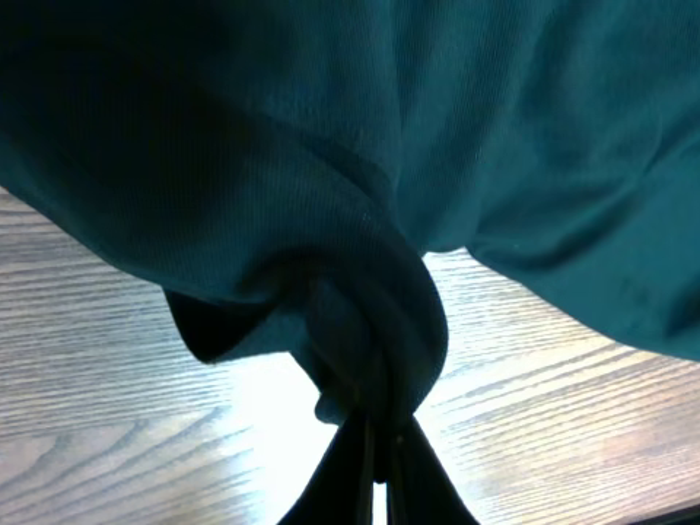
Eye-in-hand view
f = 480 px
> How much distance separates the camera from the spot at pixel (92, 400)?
204mm
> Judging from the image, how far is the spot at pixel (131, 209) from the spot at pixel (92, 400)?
108mm
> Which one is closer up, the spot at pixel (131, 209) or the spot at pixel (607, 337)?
the spot at pixel (131, 209)
